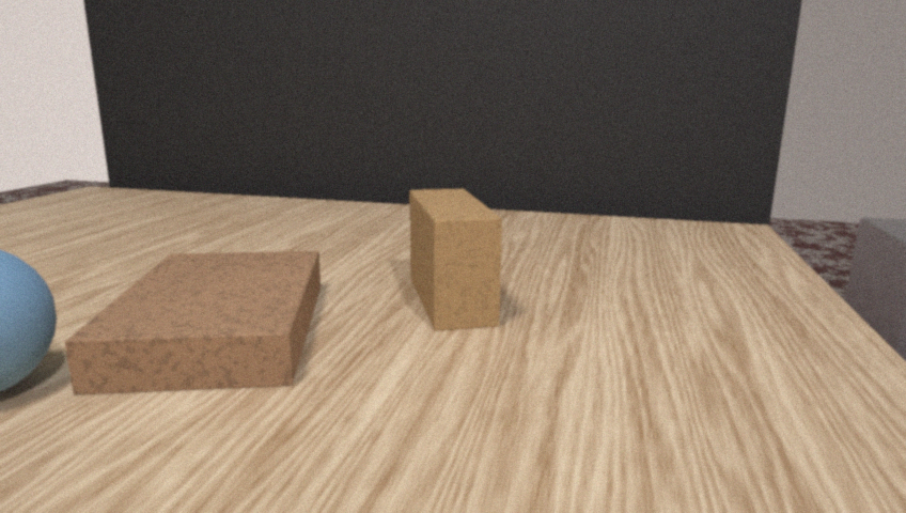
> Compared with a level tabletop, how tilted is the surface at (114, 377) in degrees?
90 deg
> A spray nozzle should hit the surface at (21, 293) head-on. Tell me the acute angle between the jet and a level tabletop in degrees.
26 deg
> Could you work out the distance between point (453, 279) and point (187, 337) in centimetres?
13.8 cm
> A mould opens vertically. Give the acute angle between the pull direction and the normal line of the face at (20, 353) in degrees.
75 deg
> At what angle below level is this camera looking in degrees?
16 deg
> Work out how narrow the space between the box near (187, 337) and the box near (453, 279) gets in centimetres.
6.1 cm
